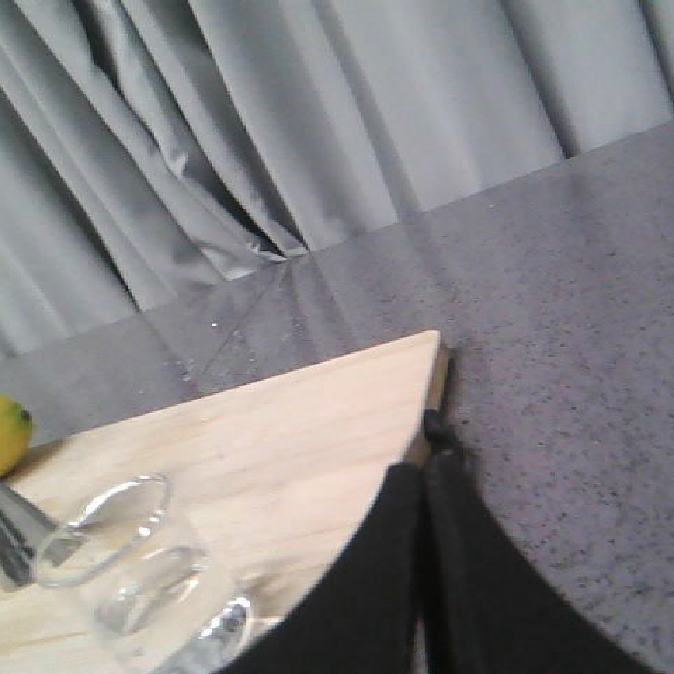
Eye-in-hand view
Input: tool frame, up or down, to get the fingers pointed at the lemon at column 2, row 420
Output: down
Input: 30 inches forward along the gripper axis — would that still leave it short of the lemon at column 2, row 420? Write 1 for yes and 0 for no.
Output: 0
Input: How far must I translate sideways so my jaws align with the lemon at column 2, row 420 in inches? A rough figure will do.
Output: 11 left
